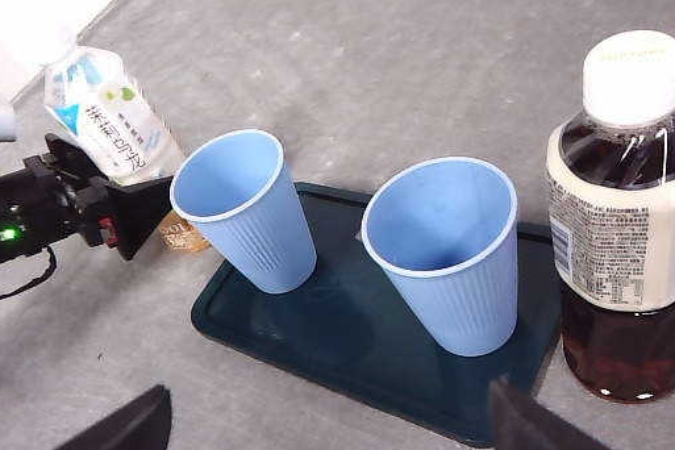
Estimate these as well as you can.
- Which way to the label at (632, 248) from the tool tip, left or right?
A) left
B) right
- B)
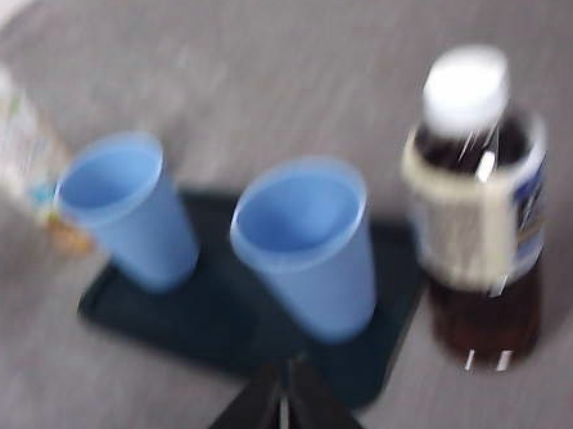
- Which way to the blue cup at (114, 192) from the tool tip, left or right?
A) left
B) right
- A)
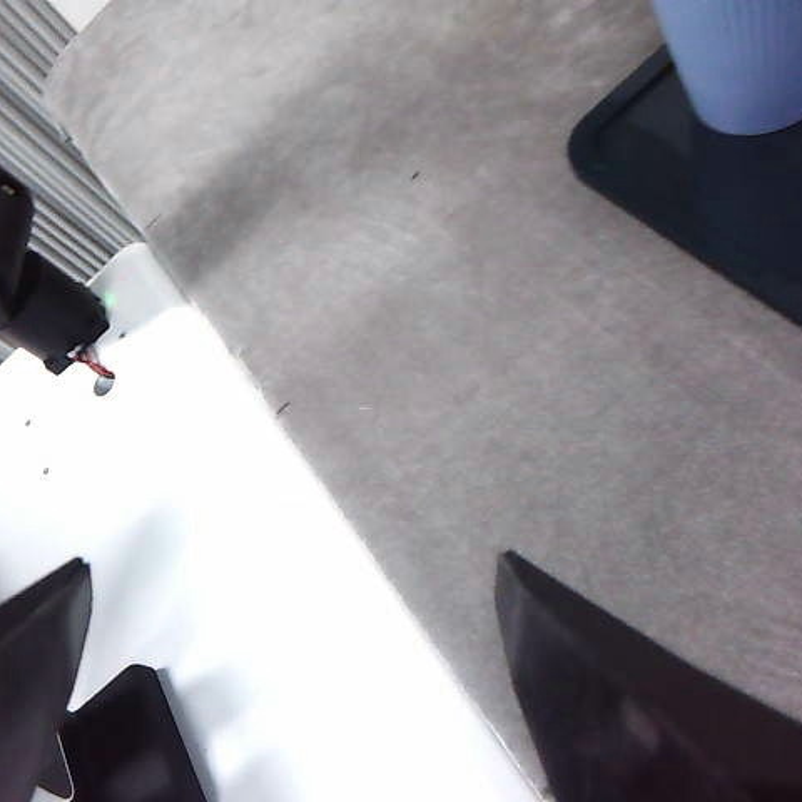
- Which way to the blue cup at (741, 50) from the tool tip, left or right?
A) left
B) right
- B)
